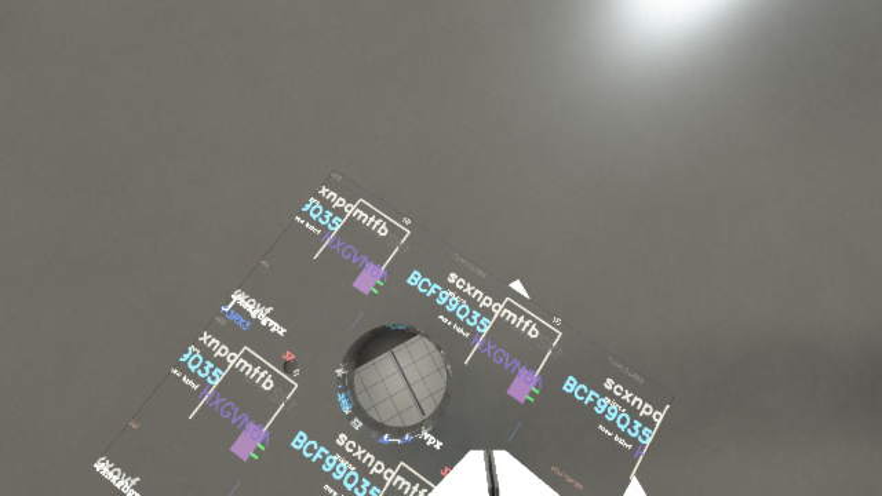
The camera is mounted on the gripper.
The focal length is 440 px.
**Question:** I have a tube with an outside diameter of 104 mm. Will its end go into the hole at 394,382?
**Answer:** no

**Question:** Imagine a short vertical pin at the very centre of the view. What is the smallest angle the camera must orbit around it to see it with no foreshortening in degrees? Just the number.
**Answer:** 76

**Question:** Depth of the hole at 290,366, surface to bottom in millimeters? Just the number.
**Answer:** 3

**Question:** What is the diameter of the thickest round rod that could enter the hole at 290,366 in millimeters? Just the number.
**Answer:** 6

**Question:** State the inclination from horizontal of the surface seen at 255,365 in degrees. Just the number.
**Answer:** 0

